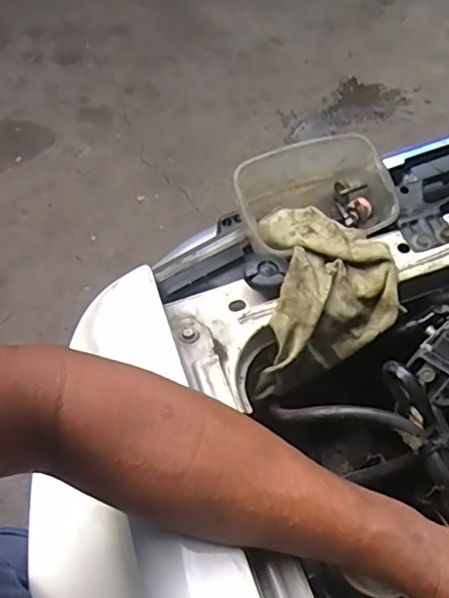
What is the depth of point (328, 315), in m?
0.447
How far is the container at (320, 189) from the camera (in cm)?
52.2
